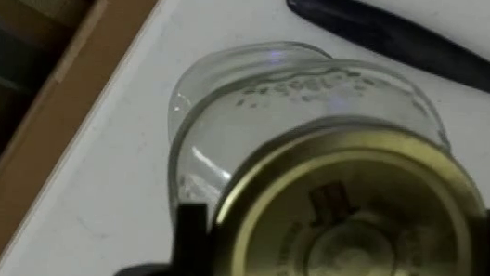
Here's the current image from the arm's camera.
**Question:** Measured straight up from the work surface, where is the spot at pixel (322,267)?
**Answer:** 180 millimeters

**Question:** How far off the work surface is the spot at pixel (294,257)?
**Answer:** 180 millimeters

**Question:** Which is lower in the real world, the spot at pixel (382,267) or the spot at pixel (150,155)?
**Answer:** The spot at pixel (150,155)

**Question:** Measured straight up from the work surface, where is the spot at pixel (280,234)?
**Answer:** 179 millimeters

